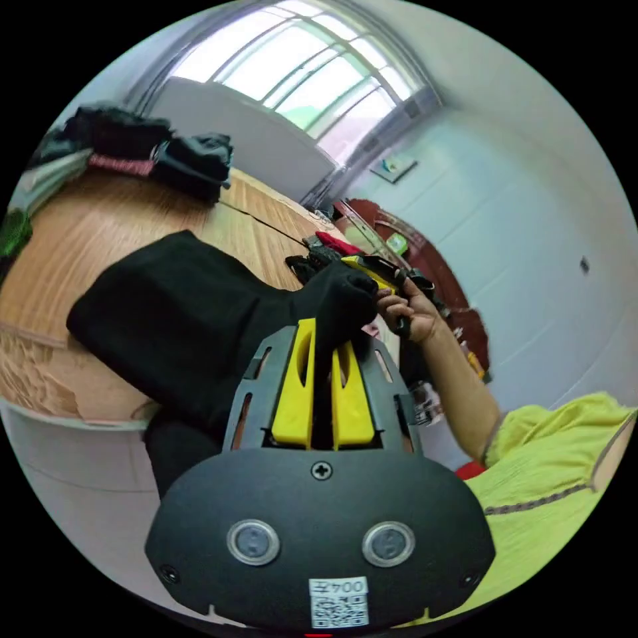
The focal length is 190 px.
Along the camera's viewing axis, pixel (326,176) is 2.55 meters out.
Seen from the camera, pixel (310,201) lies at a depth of 2.74 meters.
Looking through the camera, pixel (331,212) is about 2.70 meters away.
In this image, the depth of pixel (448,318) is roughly 1.52 meters.
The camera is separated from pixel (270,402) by 0.07 meters.
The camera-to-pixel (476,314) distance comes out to 1.42 meters.
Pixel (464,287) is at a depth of 1.58 meters.
